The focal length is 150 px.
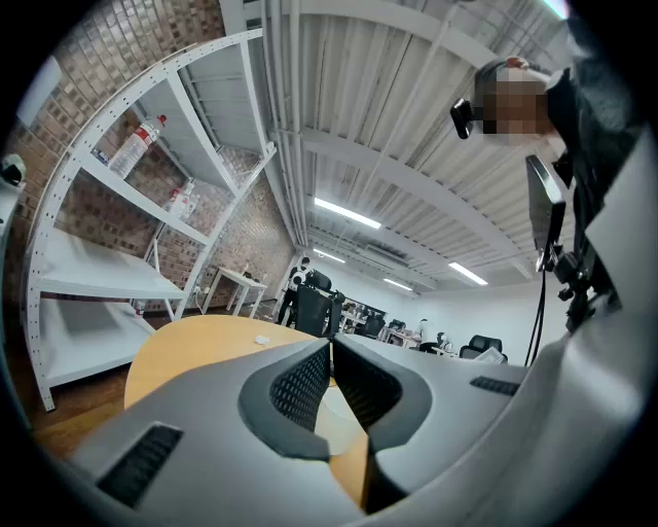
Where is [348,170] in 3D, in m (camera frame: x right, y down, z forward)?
(0.279, -1.431, 2.170)

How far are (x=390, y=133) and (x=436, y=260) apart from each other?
3.002 metres

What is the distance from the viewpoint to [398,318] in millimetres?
4144

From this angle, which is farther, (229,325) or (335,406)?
(229,325)

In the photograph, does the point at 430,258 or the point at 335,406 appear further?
the point at 430,258

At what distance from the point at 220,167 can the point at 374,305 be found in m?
4.284

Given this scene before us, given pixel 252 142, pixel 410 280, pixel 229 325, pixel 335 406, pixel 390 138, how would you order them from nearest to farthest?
pixel 335 406 → pixel 229 325 → pixel 252 142 → pixel 390 138 → pixel 410 280

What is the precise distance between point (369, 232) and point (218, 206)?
2812 millimetres

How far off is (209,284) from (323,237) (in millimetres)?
3024

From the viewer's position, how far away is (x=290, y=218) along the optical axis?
3.663 metres

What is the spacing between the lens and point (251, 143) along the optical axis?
93.9cm

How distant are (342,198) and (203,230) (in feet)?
7.807

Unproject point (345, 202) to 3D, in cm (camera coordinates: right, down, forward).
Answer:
(32.1, -121.7, 295.7)

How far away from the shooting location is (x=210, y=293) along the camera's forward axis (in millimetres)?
1838

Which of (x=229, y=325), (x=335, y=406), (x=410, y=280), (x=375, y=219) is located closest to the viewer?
(x=335, y=406)

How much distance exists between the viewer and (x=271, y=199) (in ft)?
8.442

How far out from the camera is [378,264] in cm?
415.8

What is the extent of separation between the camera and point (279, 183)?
2513 millimetres

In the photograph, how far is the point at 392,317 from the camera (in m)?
4.140

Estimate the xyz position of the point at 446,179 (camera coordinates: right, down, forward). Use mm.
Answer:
(1513, -1086, 1587)

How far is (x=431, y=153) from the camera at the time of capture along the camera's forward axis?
139.0 cm

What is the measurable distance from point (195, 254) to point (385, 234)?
3332mm

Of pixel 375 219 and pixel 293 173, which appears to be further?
pixel 375 219
